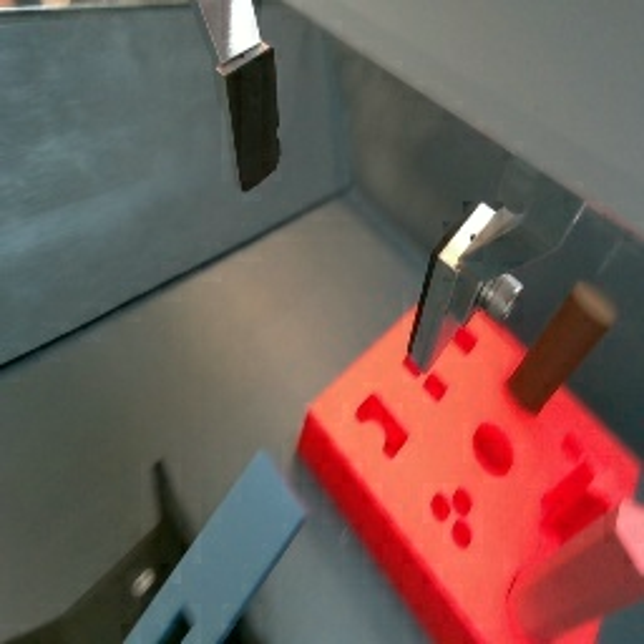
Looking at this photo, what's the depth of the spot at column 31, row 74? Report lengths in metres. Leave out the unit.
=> 0.344
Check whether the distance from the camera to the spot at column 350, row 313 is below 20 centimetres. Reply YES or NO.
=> NO
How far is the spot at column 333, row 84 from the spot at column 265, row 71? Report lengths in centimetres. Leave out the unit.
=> 48.5
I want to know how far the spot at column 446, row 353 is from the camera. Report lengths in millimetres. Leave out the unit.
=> 390
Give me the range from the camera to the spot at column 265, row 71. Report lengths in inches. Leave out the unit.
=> 5.6
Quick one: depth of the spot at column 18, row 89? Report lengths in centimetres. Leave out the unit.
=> 33.8
